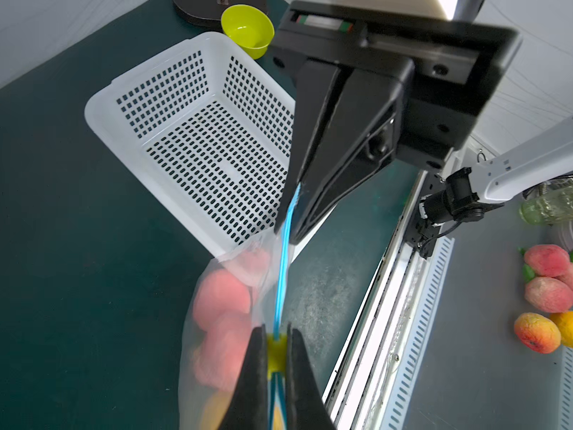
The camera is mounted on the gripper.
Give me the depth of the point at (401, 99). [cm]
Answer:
10.0
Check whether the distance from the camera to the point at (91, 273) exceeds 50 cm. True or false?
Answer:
False
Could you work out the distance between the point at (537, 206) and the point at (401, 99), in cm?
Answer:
81.9
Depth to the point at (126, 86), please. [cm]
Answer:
32.7
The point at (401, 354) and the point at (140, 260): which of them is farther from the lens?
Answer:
point at (401, 354)
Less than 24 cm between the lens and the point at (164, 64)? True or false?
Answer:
False
